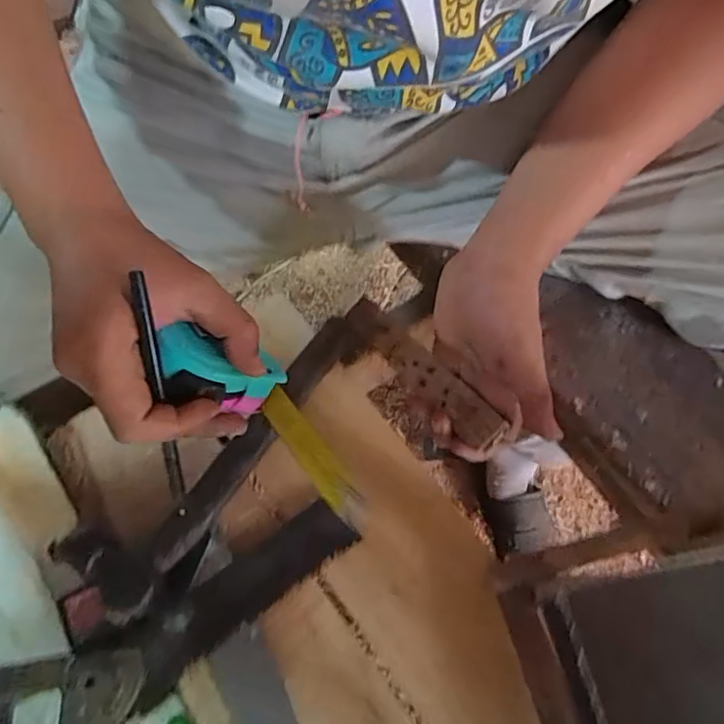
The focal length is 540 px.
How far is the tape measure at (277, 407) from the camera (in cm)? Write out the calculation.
Edge pixels: (159, 356), (361, 497)
True size across the view: about 14.7 cm
Size in the image = sqrt((361 - 159)^2 + (497 - 356)^2) = 246 px
Distance = focal length * true size / size in the image = 540 * 14.7 / 246 = 32.3 cm
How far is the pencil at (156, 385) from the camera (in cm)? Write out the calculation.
Edge pixels: (133, 271), (178, 498)
True size across the view: about 12.3 cm
Size in the image = sqrt((178 - 133)^2 + (498 - 271)^2) = 231 px
Distance = focal length * true size / size in the image = 540 * 12.3 / 231 = 28.8 cm
